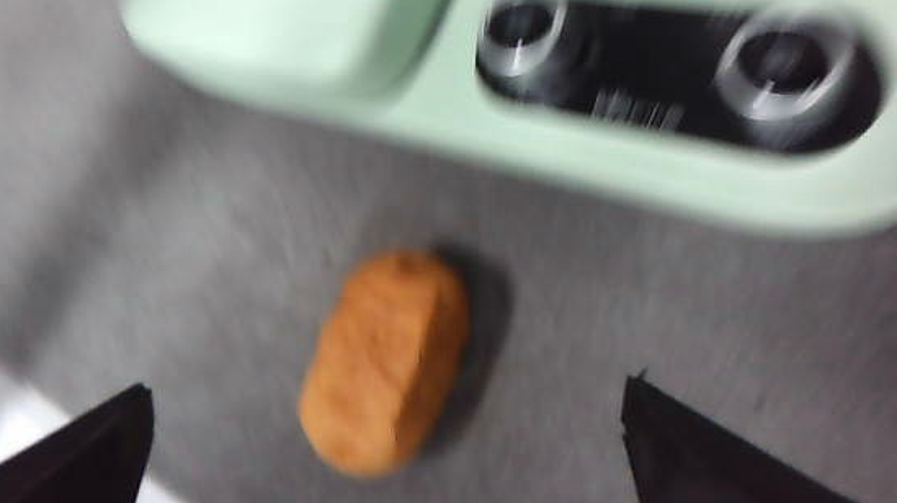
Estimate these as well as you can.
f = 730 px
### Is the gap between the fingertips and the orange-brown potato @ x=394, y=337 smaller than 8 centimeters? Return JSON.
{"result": false}

